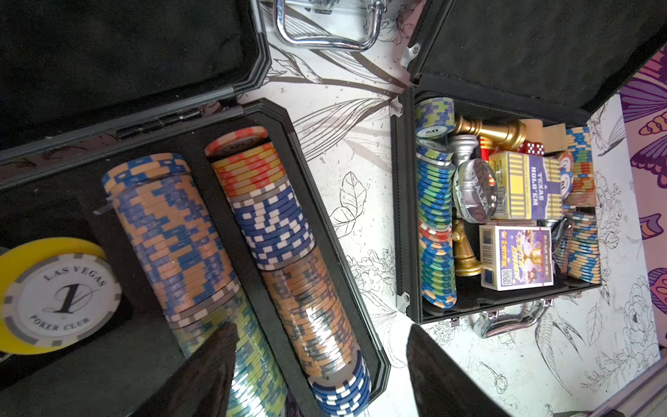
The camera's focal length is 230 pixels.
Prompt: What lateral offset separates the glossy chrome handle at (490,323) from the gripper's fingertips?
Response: right: 17.9 cm

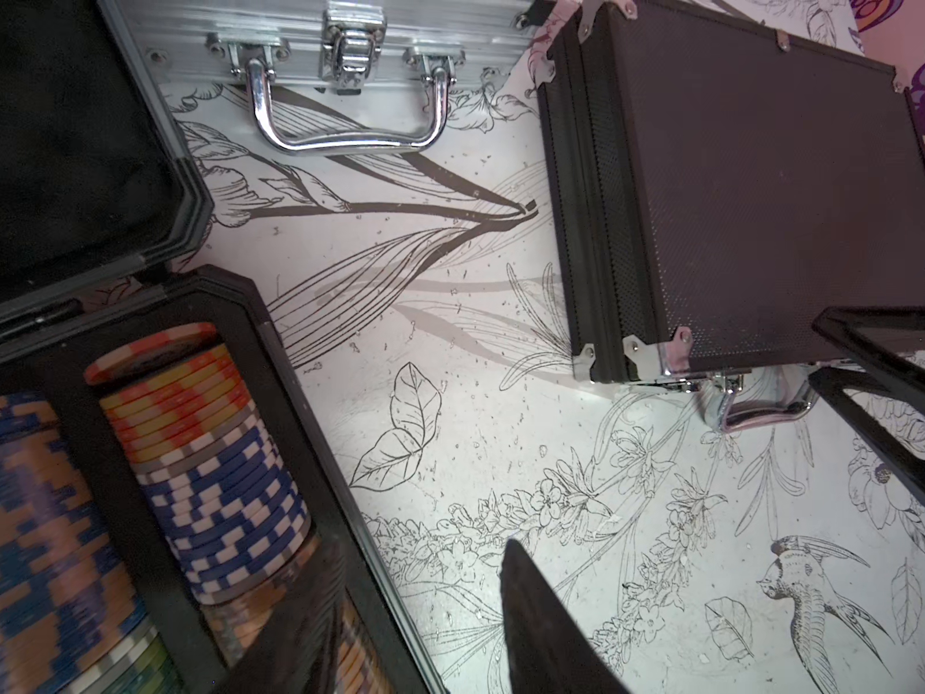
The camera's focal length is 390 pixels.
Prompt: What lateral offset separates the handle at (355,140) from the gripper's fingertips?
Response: left: 3.7 cm

